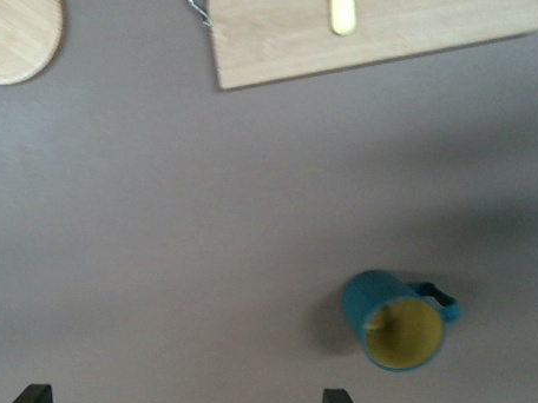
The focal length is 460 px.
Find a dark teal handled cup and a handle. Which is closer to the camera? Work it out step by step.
Dark teal handled cup: pixel (398, 324), depth: about 51.3 cm
Handle: pixel (447, 317), depth: about 45.9 cm
Comparison: 45.9 < 51.3
Answer: handle
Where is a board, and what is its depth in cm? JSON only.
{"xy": [421, 2], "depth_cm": 45.5}
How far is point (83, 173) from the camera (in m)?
0.512
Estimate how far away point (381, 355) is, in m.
0.479
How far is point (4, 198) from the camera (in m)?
0.519
